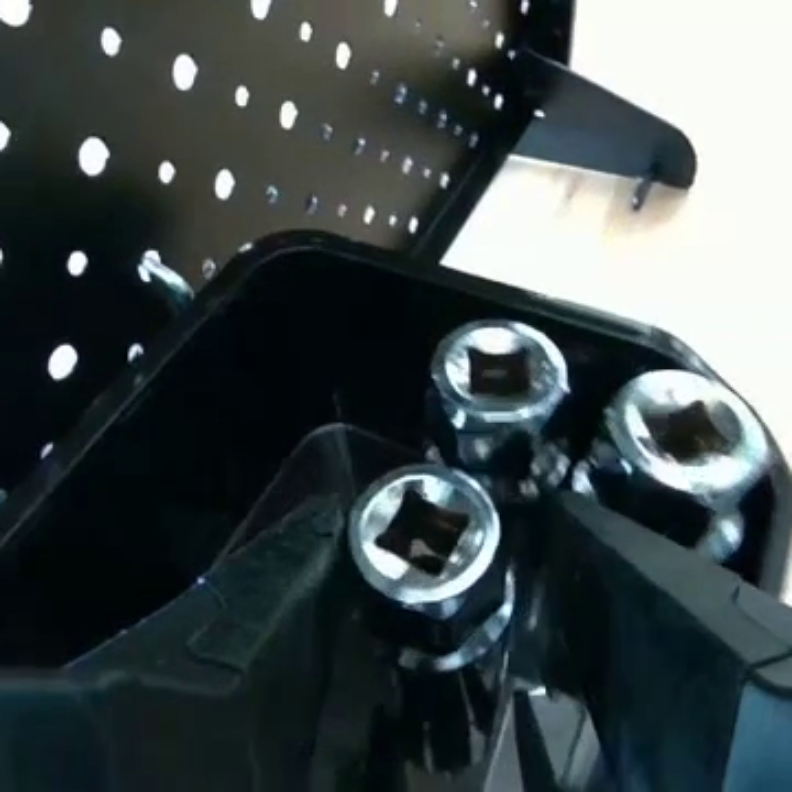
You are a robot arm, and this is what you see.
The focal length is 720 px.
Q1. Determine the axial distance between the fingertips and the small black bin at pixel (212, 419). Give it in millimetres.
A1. Around 35 millimetres to go.

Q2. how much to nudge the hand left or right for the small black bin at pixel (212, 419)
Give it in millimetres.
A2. 46 millimetres left, approximately.

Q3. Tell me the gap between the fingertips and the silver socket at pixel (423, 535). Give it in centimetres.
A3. Around 1.4 centimetres to the silver socket at pixel (423, 535).

